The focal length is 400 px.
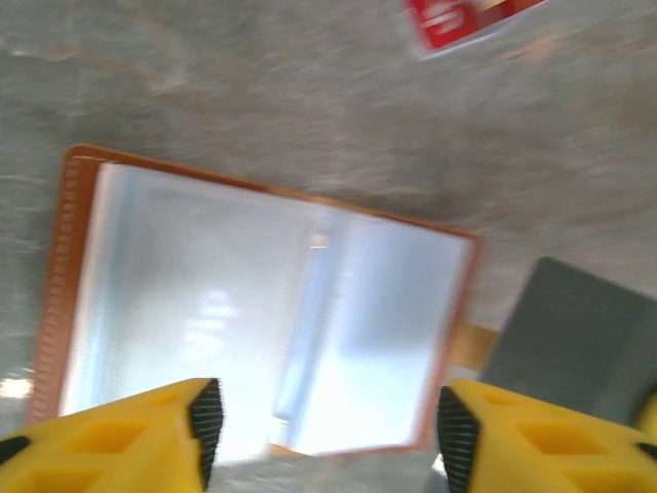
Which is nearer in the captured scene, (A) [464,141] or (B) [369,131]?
(B) [369,131]

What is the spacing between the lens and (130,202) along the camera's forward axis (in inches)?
4.75

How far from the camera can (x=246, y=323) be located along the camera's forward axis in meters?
0.13

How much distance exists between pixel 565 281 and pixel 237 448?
0.398 ft

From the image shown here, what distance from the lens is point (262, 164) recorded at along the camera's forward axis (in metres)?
0.14

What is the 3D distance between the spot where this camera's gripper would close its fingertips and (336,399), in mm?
70

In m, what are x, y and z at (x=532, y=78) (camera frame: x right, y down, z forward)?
(0.094, -0.076, 0.180)

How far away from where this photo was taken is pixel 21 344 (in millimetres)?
117

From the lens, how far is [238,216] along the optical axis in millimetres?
127

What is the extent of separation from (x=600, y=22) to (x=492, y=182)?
9.5 centimetres

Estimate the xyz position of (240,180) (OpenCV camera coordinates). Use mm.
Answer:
(-27, -22, 134)

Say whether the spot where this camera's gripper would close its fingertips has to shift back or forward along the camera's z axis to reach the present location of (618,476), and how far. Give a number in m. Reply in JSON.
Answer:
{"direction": "back", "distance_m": 0.036}

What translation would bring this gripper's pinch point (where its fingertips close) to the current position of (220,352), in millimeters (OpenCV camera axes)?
(-35, 0, 39)

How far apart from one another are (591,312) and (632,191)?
170 millimetres

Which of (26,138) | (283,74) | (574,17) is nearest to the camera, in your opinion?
(26,138)

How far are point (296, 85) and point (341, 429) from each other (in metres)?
0.13

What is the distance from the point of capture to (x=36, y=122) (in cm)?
10.6

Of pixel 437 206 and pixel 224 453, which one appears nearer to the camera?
pixel 224 453

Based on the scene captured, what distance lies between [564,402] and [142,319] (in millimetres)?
127

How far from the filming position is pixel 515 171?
189 millimetres

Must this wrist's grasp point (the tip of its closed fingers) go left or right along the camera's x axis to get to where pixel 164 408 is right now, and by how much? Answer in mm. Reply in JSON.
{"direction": "left", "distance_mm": 31}

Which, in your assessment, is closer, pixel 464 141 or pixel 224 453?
pixel 224 453

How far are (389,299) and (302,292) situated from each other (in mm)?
38

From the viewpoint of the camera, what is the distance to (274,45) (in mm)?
128

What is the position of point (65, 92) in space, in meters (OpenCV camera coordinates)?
(-0.069, -0.042, 0.107)

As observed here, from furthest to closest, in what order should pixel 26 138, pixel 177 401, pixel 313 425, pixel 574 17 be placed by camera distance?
pixel 574 17 > pixel 313 425 > pixel 26 138 > pixel 177 401

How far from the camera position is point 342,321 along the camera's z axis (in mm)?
151
